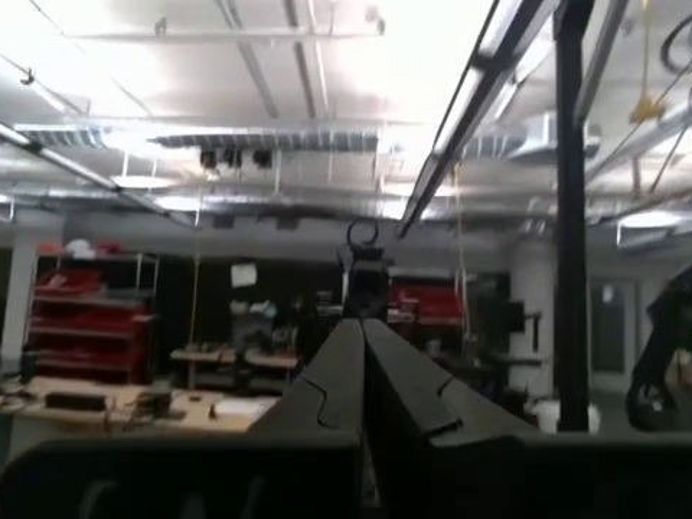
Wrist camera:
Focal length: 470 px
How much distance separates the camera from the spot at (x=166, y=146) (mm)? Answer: 4118 millimeters
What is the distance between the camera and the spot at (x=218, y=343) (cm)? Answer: 395.8 centimeters
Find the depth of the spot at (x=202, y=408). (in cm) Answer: 212.6 centimeters
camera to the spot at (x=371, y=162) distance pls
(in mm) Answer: 4388 millimeters
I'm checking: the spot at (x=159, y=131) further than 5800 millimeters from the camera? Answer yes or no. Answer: no
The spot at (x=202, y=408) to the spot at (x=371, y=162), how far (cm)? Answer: 291.3 centimeters
